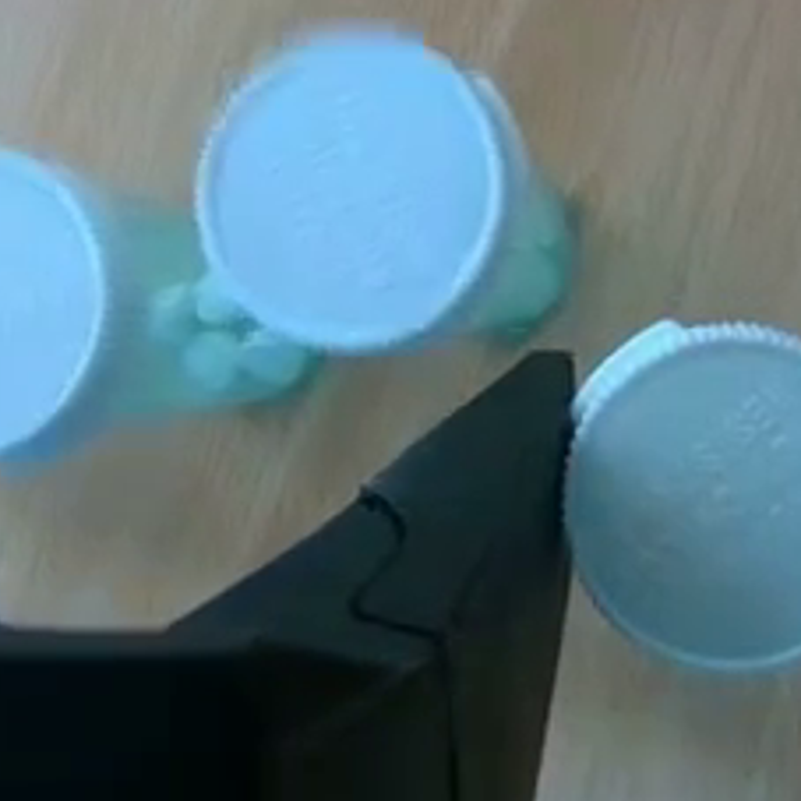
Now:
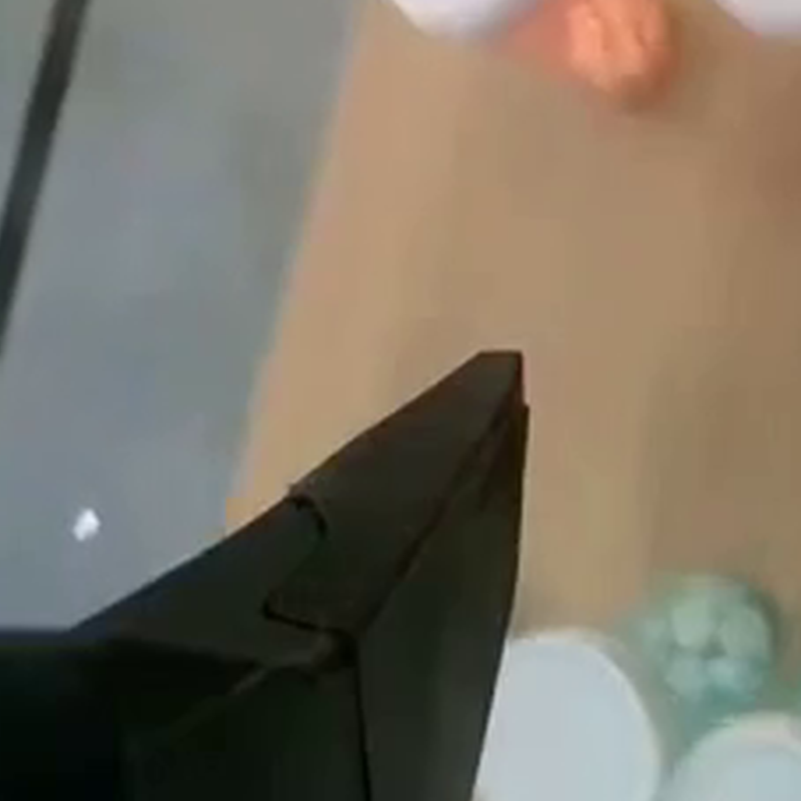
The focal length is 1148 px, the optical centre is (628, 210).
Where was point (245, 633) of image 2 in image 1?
on the gripper
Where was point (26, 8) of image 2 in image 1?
out of view
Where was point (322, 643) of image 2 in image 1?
on the gripper
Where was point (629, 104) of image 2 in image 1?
out of view
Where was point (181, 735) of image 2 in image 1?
on the gripper
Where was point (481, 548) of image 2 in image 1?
on the gripper
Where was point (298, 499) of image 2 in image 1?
on the gripper
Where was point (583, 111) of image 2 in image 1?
out of view
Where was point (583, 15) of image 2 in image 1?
out of view
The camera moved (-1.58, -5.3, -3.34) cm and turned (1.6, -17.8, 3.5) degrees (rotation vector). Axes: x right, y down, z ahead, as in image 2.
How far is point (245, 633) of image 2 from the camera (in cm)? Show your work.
Match in image 1: it moves with the camera, so can't triangulate
Estimated depth ~ 5.7 cm
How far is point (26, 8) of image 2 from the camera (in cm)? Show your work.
Match in image 1: out of view, so can't triangulate
Estimated depth ~ 175.5 cm
